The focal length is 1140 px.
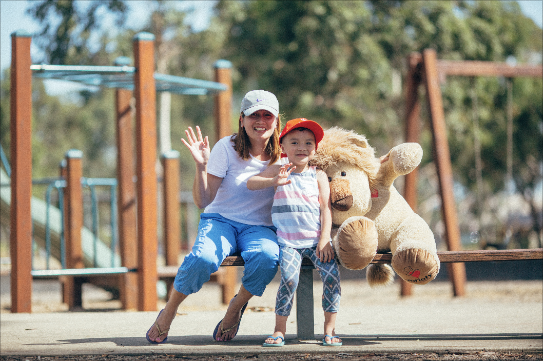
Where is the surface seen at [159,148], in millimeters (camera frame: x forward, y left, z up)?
(45000, 4430, 1241)

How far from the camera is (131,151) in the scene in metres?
13.1

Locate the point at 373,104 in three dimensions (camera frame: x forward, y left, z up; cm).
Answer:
(3037, -269, 201)

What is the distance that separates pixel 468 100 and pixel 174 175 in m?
17.2

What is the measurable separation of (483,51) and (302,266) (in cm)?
2396

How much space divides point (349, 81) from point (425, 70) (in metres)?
15.5

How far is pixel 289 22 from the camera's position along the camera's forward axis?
2844 cm

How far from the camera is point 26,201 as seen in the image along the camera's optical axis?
1010 cm

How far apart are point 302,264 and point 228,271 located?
670cm

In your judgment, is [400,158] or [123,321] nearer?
[400,158]

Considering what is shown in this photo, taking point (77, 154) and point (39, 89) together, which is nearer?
point (77, 154)

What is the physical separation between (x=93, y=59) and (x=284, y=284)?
29.4 meters

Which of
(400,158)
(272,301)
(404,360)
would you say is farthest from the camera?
(272,301)

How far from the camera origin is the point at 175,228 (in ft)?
43.8

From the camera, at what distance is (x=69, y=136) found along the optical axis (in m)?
68.9

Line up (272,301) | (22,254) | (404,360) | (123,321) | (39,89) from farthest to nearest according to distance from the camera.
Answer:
(39,89) > (272,301) > (22,254) > (123,321) > (404,360)

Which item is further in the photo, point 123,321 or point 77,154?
point 77,154

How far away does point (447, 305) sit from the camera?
1115 centimetres

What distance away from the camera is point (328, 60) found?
91.4 ft

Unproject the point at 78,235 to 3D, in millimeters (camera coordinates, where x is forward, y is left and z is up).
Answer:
(13328, 2251, -643)

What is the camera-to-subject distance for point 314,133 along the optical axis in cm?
617

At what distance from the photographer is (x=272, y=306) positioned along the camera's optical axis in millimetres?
12070

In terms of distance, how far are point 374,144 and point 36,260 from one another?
1037cm
